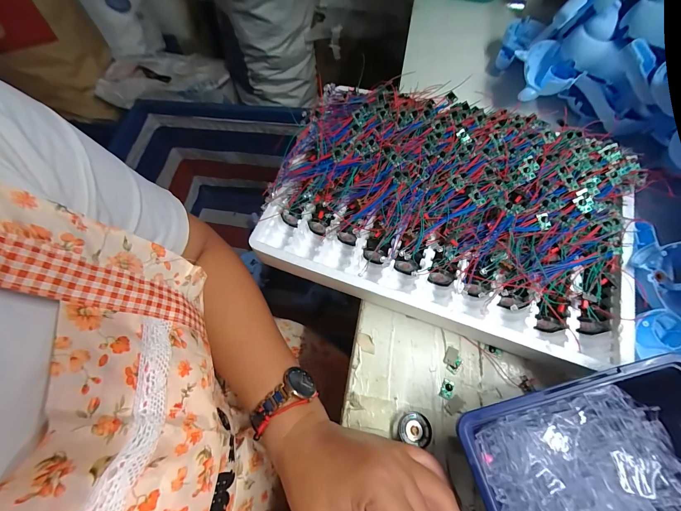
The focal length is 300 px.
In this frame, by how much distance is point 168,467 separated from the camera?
0.152 metres

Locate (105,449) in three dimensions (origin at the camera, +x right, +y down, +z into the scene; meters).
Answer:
(-0.098, 0.081, 0.125)

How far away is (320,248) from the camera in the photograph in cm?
30.0

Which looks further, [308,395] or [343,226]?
[343,226]

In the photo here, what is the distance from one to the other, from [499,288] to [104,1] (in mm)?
1544

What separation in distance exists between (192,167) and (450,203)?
107.6 centimetres

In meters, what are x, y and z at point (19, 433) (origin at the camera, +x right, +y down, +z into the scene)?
(-0.128, 0.071, 0.119)

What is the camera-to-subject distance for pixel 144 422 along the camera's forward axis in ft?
0.457

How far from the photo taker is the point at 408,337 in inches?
11.54

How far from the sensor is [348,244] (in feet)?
1.068

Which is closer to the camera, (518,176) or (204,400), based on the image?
(204,400)

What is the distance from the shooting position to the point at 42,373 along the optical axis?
12.5 cm

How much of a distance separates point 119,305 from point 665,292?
438 millimetres

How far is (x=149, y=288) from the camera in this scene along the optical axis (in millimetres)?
171

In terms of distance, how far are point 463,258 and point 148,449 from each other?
266 mm

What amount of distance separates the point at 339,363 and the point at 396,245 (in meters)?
0.204

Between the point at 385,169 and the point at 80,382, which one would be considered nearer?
the point at 80,382

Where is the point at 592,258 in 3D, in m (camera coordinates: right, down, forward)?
(0.218, 0.003, 0.259)

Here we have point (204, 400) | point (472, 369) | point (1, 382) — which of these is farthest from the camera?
point (472, 369)

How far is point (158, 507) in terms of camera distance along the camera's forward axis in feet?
0.478

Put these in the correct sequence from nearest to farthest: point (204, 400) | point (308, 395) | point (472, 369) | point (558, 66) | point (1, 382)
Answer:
1. point (1, 382)
2. point (204, 400)
3. point (308, 395)
4. point (472, 369)
5. point (558, 66)

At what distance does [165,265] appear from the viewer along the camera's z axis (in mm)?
183

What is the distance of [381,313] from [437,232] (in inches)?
3.85
